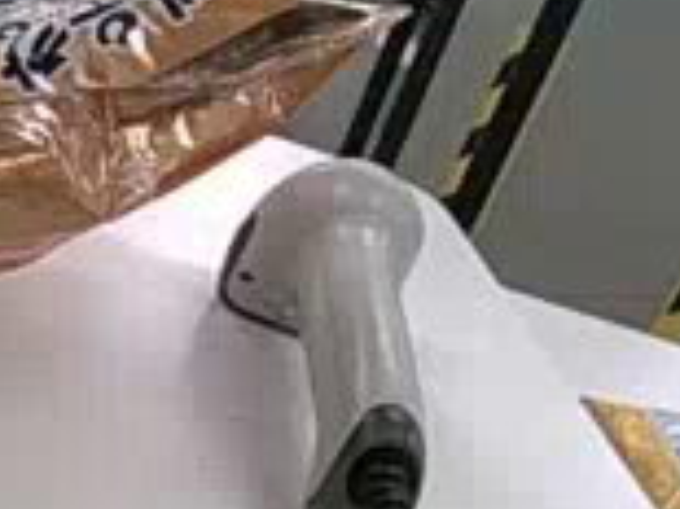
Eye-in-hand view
point-to-point distance the scanner at pixel (366, 304)–the spot at (612, 502) (cm) ... 14.8
distance camera to the scanner at pixel (366, 304) (cm) ... 32.5
the spot at (467, 120) observed depth (cm) ... 253.5
the spot at (89, 392)/the spot at (524, 98) farther from lens ... spot at (524, 98)
3D distance between the spot at (89, 392) and the spot at (511, 366) (cm) ... 24.1
the spot at (375, 401) range from camera (cm) ... 28.6
